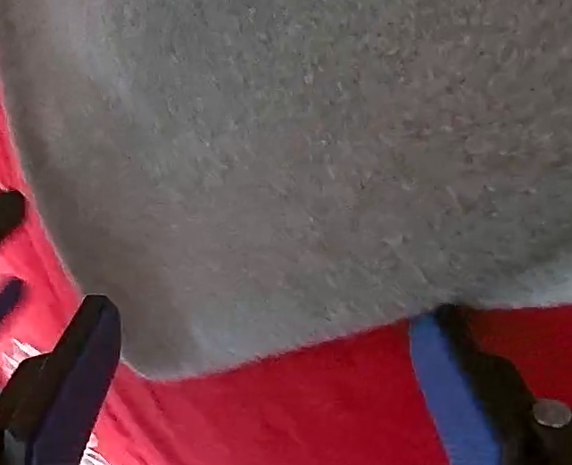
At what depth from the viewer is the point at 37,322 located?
1.576 feet

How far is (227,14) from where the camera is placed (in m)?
0.117

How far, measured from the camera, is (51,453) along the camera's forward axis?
0.082m

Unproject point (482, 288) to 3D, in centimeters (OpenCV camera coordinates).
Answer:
(4.0, 1.2, 10.8)

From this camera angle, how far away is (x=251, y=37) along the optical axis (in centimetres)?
11.6

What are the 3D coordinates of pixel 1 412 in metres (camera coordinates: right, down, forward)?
(-0.047, 0.032, 0.081)

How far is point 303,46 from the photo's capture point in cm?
10.9

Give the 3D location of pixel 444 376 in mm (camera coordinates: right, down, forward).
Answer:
(31, 28, 102)

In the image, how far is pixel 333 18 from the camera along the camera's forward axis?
10.1 cm

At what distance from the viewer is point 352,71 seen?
10.4 cm

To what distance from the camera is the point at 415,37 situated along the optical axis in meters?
0.092

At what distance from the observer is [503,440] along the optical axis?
7.7 cm
